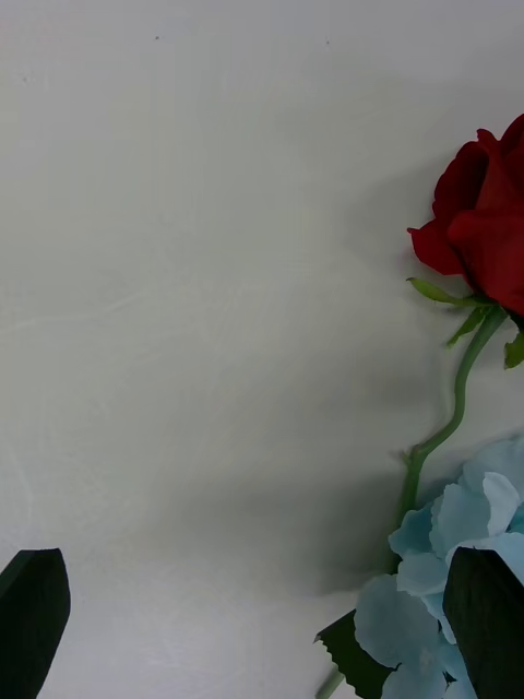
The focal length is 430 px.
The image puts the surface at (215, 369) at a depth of 18.6 centimeters.
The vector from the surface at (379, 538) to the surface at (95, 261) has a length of 19.0 centimeters.
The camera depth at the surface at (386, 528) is 21.8 centimeters.
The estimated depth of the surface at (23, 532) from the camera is 20.2 centimeters.
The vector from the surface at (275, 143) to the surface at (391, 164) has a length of 4.7 centimeters.
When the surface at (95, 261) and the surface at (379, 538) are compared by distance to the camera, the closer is the surface at (95, 261).
